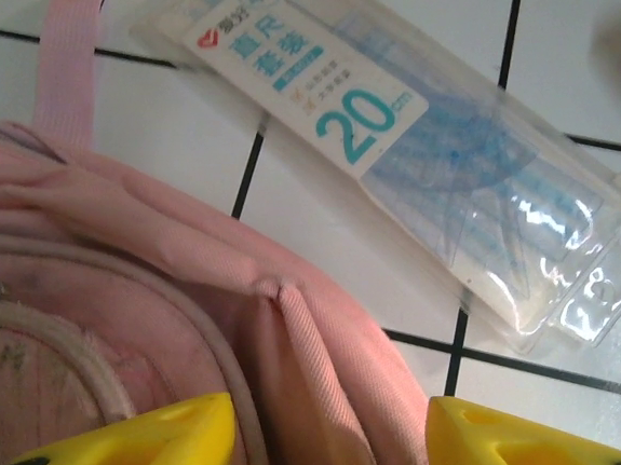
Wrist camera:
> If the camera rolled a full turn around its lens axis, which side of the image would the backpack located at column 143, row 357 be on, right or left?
Left
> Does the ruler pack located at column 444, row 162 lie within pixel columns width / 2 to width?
Yes
